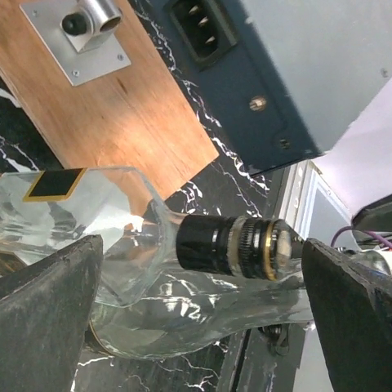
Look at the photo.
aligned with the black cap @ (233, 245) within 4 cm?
yep
